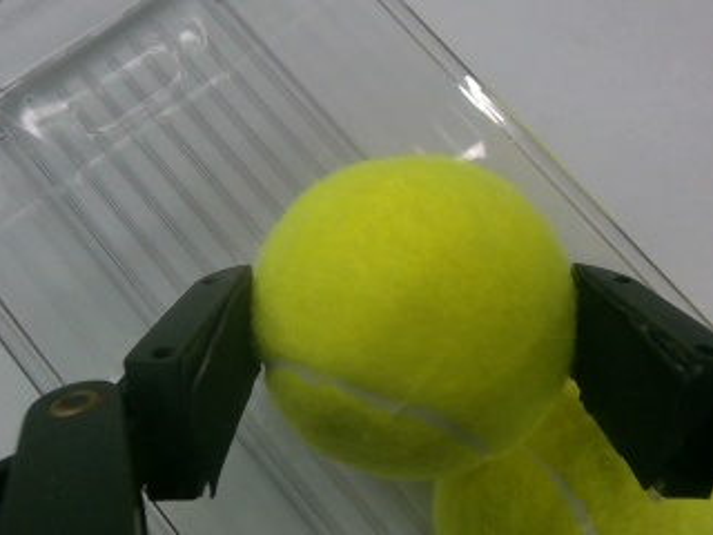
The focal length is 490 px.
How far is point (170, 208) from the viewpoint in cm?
16.5

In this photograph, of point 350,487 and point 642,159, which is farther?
point 642,159

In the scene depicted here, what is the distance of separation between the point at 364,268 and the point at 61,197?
13.9 centimetres

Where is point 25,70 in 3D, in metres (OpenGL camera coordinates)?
(-0.116, 0.069, -0.170)

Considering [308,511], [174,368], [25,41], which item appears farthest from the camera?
[25,41]

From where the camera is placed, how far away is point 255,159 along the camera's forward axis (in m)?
0.170

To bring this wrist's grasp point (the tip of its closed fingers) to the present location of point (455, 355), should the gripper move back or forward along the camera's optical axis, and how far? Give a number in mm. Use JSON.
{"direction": "back", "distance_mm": 45}

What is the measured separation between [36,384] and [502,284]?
0.496ft

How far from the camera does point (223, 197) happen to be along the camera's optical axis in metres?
0.166

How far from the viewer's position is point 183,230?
16.4 centimetres

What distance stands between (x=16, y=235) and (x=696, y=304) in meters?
0.236

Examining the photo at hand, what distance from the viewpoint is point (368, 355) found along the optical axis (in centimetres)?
6.8

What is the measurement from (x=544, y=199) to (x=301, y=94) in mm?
96

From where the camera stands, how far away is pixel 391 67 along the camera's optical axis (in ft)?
0.588

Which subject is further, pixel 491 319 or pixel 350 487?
pixel 350 487

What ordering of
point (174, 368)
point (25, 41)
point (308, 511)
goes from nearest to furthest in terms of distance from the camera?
point (174, 368) → point (308, 511) → point (25, 41)

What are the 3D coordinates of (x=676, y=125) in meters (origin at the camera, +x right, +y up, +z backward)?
(0.123, 0.055, -0.183)

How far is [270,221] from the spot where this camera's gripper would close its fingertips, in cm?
7.0

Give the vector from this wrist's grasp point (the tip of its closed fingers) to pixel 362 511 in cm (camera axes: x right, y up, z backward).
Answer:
(-1.0, -6.9, -3.8)

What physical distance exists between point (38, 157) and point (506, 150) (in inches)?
6.44

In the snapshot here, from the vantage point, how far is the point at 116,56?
0.173m

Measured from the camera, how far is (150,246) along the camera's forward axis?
0.162 metres

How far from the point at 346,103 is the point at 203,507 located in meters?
0.143

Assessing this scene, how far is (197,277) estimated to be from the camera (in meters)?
0.161

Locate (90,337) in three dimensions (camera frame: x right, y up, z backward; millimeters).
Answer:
(-86, -23, -156)

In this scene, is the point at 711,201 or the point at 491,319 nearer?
the point at 491,319

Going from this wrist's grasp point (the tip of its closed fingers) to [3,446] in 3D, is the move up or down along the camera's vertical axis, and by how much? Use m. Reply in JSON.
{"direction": "down", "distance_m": 0.048}
